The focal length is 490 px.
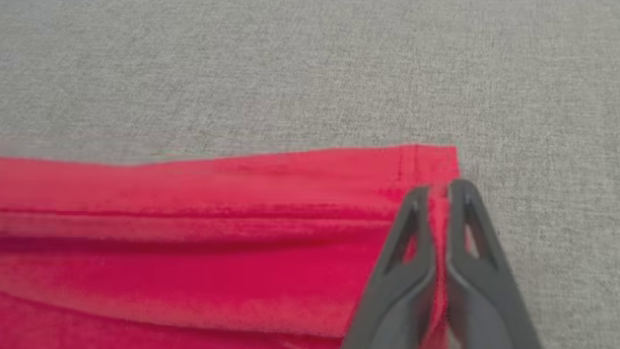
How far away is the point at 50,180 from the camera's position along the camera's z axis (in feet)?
0.590

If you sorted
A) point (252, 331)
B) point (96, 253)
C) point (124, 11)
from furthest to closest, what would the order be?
point (124, 11), point (96, 253), point (252, 331)

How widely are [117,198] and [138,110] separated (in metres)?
0.057

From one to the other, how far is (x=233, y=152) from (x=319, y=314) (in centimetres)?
7.5

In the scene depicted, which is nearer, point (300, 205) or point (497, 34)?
point (300, 205)

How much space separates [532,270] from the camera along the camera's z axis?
0.129 meters

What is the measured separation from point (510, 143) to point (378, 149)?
0.150ft

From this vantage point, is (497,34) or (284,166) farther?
(497,34)

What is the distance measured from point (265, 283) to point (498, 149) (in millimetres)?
85

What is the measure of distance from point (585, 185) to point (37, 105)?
21.9 centimetres

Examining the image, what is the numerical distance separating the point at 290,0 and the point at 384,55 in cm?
7.0

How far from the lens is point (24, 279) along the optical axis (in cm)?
16.5

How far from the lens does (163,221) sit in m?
0.159

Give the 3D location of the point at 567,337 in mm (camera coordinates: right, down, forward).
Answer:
(66, 43, 116)

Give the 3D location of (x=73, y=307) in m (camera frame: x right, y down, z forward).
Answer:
(-0.064, 0.037, 0.156)

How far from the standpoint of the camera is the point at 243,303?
0.143 metres

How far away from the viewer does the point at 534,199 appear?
14.2 cm

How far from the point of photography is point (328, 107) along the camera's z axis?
189mm

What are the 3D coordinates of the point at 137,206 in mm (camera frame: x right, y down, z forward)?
(-50, 9, 164)

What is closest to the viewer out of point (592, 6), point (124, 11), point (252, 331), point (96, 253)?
point (252, 331)

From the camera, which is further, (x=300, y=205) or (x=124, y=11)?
(x=124, y=11)

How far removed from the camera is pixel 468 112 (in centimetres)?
17.1

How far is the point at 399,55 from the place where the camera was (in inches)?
7.91
